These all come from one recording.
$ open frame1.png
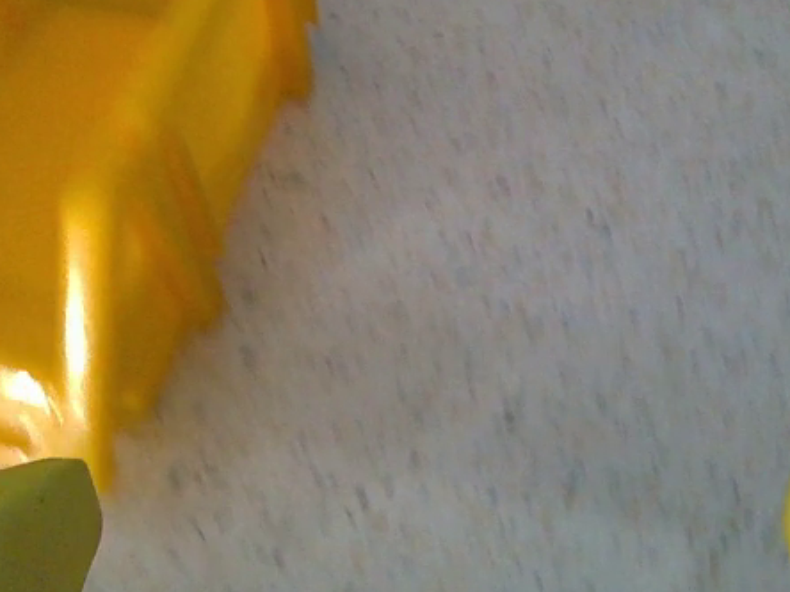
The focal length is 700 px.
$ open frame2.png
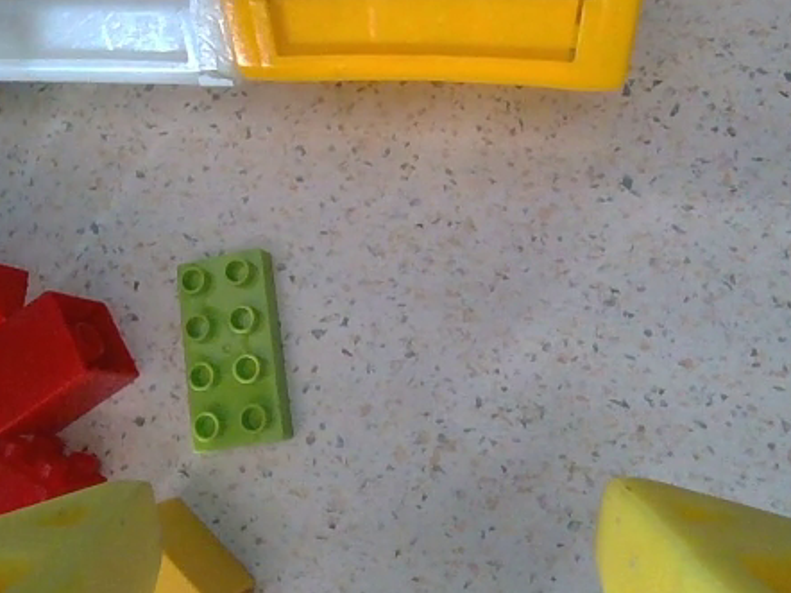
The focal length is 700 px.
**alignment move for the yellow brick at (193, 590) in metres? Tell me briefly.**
Correction is 0.050 metres left and 0.099 metres down.

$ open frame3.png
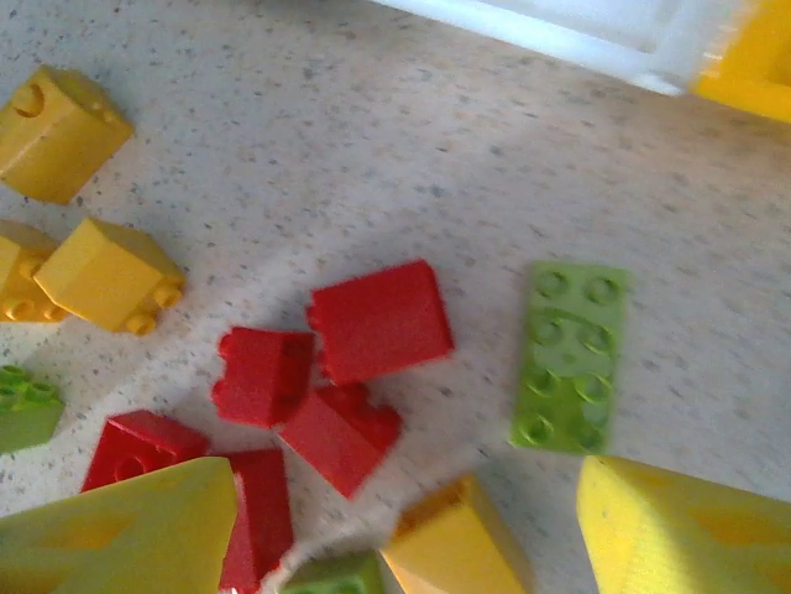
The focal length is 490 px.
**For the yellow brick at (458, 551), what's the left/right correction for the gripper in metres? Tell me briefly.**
Something like 0.017 metres right.

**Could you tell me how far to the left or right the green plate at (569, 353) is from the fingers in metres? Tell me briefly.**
Just about 0.055 metres right.

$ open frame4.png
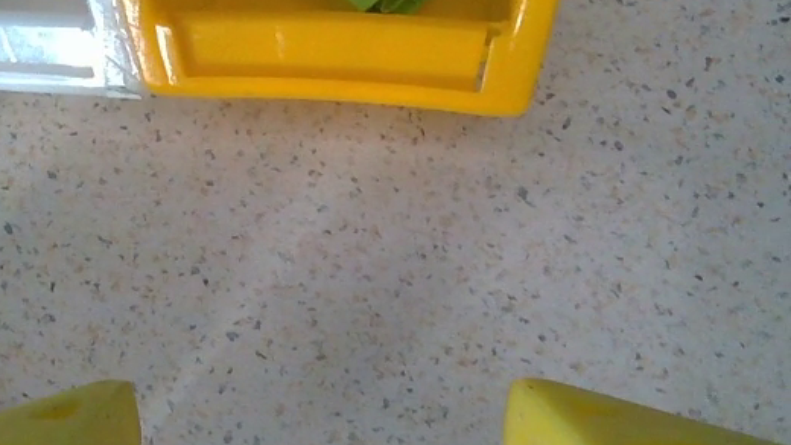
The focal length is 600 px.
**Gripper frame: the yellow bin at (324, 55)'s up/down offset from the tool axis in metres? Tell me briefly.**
Approximately 0.030 metres up.

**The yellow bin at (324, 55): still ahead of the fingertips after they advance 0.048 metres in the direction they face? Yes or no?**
yes

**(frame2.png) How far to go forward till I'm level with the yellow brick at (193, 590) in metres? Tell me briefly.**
About 0.066 metres along the axis.

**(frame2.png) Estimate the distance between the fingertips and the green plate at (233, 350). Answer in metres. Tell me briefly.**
About 0.144 metres.

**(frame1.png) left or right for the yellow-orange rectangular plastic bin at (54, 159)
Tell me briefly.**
Left, I think.

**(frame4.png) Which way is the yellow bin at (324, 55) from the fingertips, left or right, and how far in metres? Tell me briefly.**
Maybe 0.002 metres right.

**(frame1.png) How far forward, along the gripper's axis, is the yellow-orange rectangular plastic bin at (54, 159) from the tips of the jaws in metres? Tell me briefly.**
Approx. 0.144 metres.

